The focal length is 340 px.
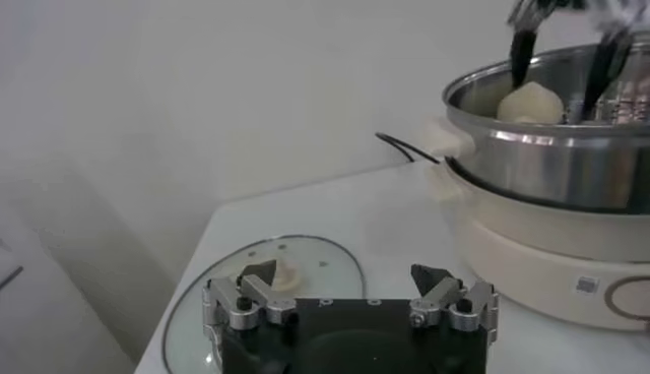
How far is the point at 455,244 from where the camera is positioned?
1.604 feet

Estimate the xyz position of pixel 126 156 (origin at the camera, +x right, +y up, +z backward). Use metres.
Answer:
(-0.429, 0.069, -0.712)

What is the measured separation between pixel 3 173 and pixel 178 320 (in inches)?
23.56

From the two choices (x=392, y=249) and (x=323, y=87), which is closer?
(x=392, y=249)

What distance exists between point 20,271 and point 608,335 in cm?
87.9

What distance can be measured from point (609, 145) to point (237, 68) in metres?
0.580

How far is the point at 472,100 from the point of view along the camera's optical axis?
438 mm

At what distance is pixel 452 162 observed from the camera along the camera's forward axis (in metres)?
0.384

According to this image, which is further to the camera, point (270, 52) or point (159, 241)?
point (159, 241)

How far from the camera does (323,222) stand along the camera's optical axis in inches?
24.00

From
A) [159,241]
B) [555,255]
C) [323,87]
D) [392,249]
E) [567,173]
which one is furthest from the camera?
[159,241]

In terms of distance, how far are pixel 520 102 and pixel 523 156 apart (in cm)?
17.8

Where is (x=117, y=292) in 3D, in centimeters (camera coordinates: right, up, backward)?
(-56.5, -28.0, -89.5)

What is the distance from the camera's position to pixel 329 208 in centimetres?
64.5

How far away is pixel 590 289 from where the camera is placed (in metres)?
0.305

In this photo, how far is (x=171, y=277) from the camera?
877 mm

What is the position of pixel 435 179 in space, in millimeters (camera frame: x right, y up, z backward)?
(128, 11, -395)

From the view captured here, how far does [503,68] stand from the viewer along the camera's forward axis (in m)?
0.452

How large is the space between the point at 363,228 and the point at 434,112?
298 millimetres

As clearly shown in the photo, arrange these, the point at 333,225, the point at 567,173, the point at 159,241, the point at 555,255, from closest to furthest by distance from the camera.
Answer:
the point at 567,173 < the point at 555,255 < the point at 333,225 < the point at 159,241

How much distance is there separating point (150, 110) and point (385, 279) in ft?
1.834

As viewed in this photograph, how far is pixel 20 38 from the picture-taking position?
23.63 inches

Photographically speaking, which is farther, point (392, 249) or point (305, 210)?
point (305, 210)
